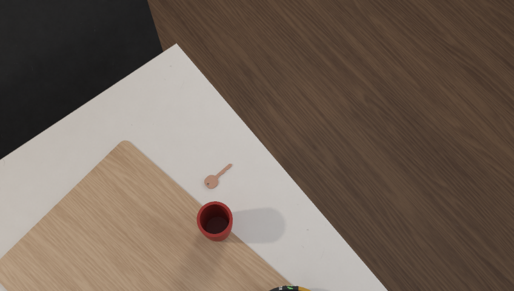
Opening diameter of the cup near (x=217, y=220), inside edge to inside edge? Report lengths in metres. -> 0.041
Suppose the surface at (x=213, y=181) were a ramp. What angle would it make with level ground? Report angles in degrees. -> 1
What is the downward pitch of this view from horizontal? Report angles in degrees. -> 71
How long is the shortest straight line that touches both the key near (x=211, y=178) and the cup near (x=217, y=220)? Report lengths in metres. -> 0.042
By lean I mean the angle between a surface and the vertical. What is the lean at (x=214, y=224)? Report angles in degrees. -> 90
